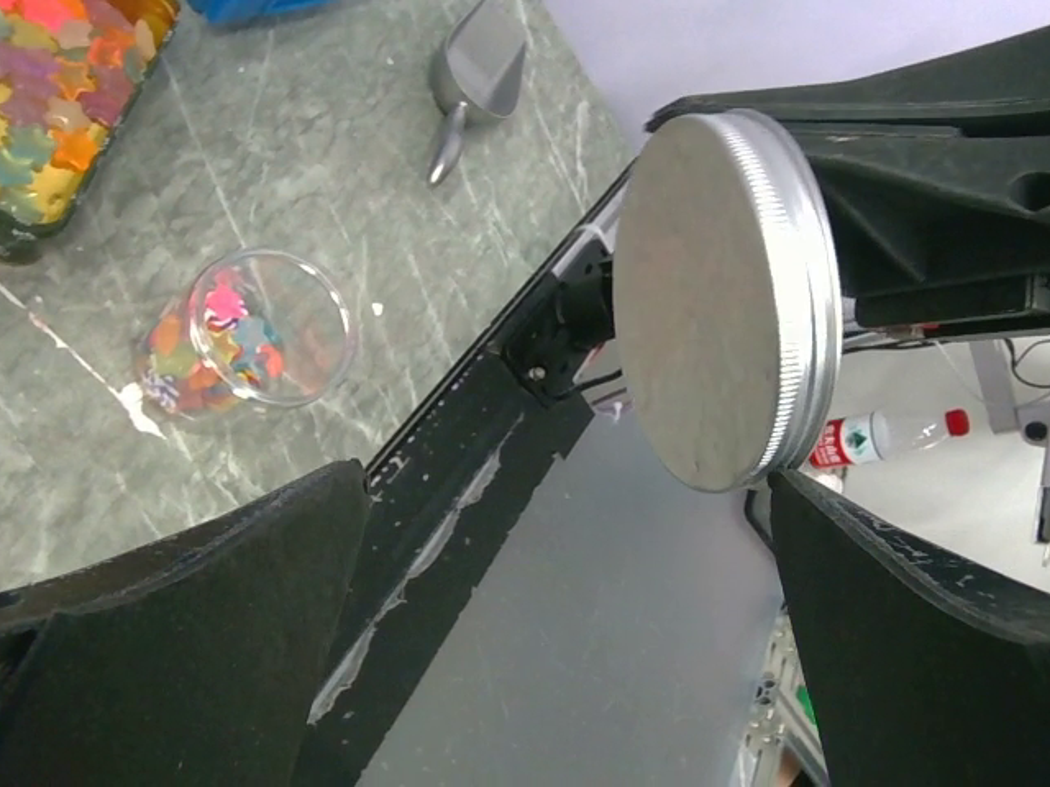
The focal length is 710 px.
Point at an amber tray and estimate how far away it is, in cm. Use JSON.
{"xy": [15, 100], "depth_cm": 36.8}
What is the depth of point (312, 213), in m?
0.496
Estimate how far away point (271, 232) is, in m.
0.471
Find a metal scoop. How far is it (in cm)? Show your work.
Position in the image: (478, 72)
Endpoints: (431, 91), (518, 94)
Size in pixels = sqrt((518 - 431)^2 + (94 - 91)^2) = 87 px
Actual size: about 7.6 cm
Depth = focal length * actual size / size in pixels = 710 * 7.6 / 87 = 62.0 cm
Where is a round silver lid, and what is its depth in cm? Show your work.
Position in the image: (727, 295)
Endpoints: (729, 112), (729, 491)
Size in pixels = 491 - 112 = 379 px
Actual size: about 7.7 cm
Depth = focal length * actual size / size in pixels = 710 * 7.7 / 379 = 14.4 cm
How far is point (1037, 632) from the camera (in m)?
0.066
